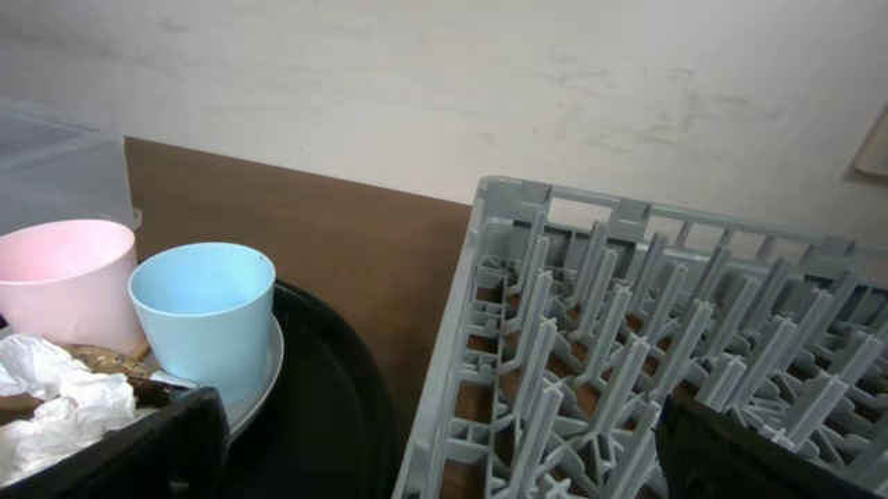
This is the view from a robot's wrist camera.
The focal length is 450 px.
Q1. To keep a tool well away from the light-blue cup @ [201, 286], on which side of the pink cup @ [65, 258] should it wait, right or left in the image?
1) left
2) right
A1. 1)

Q2. Counting objects from the left edge of the photo, would the light-blue cup @ [201, 286] be counted before the pink cup @ [65, 258]?
1) no
2) yes
A2. 1)

